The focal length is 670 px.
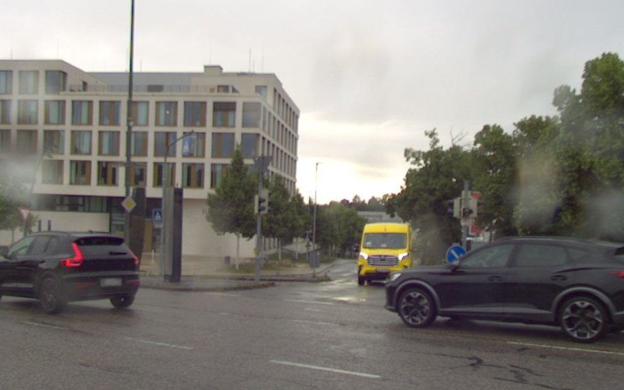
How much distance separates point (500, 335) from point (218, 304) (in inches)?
286

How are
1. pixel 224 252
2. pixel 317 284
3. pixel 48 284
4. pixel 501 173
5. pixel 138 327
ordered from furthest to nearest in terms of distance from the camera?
1. pixel 224 252
2. pixel 501 173
3. pixel 317 284
4. pixel 48 284
5. pixel 138 327

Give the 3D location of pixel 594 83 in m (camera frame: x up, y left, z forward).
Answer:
(5.42, -14.24, 34.92)

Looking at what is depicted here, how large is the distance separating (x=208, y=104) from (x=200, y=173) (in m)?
7.29

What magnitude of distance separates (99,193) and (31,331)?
6551 cm

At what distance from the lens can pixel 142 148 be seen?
241 feet

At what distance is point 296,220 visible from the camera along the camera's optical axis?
189ft

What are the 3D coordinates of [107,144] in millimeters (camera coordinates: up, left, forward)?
(5470, 22766, 73983)

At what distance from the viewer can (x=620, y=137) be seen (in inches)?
1345

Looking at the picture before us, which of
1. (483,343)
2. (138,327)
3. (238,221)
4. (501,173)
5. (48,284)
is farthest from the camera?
(501,173)

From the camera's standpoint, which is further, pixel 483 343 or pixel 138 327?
pixel 138 327

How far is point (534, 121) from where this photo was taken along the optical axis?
165ft

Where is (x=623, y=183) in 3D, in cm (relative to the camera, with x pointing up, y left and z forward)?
(46, -1444, 3192)

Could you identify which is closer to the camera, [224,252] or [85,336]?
[85,336]

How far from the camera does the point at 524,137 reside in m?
50.3

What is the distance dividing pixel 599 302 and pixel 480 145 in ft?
142

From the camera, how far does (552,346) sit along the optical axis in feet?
31.1

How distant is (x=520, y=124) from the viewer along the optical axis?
51.9 m

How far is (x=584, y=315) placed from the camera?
9654mm

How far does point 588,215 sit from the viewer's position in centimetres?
3402

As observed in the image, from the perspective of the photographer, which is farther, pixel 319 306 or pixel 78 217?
pixel 78 217

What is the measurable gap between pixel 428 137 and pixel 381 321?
216ft

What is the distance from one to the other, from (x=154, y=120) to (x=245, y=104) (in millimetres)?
10238
